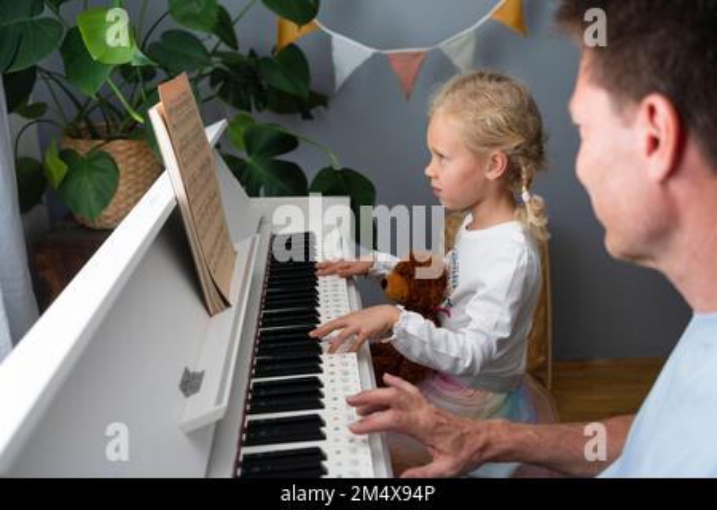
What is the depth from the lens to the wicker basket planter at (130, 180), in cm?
214.1
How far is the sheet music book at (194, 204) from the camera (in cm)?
123.9
